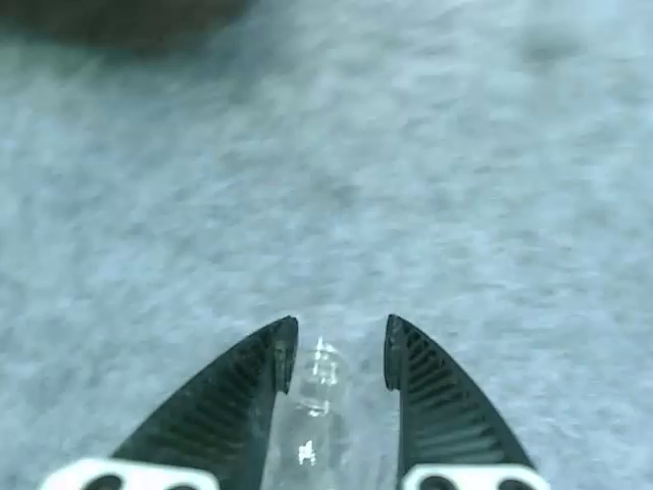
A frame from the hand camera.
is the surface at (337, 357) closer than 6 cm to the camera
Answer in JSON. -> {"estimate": false}
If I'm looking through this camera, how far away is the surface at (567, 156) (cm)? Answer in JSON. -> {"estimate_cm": 13.4}
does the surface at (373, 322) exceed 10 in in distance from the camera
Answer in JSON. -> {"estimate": false}
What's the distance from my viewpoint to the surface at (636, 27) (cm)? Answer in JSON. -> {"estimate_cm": 12.5}
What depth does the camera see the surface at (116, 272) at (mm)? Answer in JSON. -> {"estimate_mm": 135}
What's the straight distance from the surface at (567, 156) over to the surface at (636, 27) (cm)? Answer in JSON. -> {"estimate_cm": 3.8}
